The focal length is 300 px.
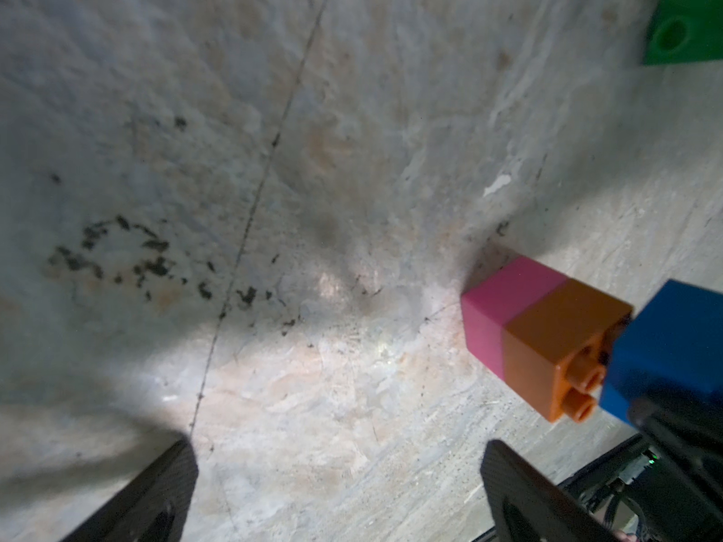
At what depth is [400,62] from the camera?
0.075 m

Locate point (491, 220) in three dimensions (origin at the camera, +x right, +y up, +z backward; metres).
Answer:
(0.045, 0.016, -0.112)

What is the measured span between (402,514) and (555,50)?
0.218 metres

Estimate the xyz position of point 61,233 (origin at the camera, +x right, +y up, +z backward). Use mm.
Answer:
(-60, 7, -56)

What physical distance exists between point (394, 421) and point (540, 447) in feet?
0.551

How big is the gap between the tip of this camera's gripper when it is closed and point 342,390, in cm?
2.2

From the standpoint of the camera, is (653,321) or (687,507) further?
(687,507)

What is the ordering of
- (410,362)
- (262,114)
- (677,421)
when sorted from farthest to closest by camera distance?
1. (410,362)
2. (677,421)
3. (262,114)

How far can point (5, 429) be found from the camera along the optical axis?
6.5 centimetres

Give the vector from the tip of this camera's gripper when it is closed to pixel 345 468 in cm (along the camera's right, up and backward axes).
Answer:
(0.0, -3.1, -4.1)

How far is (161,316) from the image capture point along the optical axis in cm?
7.2

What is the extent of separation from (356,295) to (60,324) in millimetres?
74

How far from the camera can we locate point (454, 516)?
0.221 meters

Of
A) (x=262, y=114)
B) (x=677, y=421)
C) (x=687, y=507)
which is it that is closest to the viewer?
(x=262, y=114)

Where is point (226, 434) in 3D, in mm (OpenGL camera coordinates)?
(-45, -51, -96)

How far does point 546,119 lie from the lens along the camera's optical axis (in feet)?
0.341

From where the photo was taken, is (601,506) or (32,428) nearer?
(32,428)

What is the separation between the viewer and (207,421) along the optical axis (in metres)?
0.091

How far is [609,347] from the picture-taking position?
0.334ft

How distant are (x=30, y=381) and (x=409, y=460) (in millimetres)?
154

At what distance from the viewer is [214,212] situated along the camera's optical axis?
0.068 m

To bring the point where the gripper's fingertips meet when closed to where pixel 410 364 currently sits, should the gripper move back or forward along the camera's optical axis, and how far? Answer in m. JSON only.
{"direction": "forward", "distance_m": 0.031}

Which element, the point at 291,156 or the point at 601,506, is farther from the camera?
the point at 601,506

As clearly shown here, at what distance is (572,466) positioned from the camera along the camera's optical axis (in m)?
0.302

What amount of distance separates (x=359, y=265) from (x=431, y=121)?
4.2 centimetres

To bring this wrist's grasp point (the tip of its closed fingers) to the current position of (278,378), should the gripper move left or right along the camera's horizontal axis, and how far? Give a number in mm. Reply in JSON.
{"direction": "left", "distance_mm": 20}

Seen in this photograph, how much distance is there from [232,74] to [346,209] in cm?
3.9
